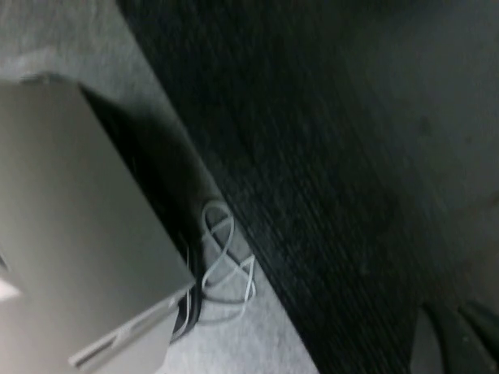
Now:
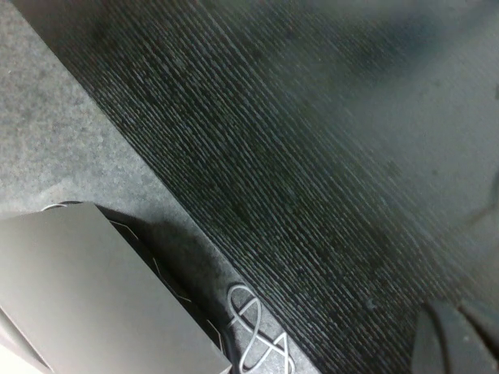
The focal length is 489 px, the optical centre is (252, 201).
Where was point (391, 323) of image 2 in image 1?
[380, 293]
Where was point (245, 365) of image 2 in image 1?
[207, 281]
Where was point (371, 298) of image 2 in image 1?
[366, 263]
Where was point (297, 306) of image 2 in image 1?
[285, 257]
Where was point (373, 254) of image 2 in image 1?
[379, 216]
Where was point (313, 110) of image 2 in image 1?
[352, 39]
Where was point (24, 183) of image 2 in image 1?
[3, 42]
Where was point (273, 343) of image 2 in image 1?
[239, 265]
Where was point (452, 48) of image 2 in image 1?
out of view
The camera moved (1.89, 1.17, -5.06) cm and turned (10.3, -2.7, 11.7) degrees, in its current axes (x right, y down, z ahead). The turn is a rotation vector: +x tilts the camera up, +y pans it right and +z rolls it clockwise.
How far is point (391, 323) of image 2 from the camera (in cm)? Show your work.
Same point in image 1: (380, 293)
Lens distortion: small
With the camera's turn undone = (380, 293) rotated by (-10.3, 2.7, -11.7) degrees = (438, 357)
Shift in x = 438 − 391 = 47 px
Pixels from centre = 438 − 252 = 186 px
Depth = (focal length × move right − pixels from centre × move ahead) ÷ shift = (489 × 1.89 − 186 × (-5.06)) ÷ 47 = (924.21 − (-941.16)) ÷ 47 = 1865.37 ÷ 47 = 39.7 cm
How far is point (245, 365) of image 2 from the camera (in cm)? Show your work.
Same point in image 1: (207, 281)
Lens distortion: small
With the camera's turn undone = (207, 281) rotated by (-10.3, 2.7, -11.7) degrees = (256, 380)
Shift in y = 380 − 365 = 15 px
Pixels from centre = 380 − 201 = 179 px
Depth = (focal length × move down − pixels from centre × move ahead) ÷ shift = (489 × 1.17 − 179 × (-5.06)) ÷ 15 = (572.13 − (-905.74)) ÷ 15 = 1477.87 ÷ 15 = 98.5 cm
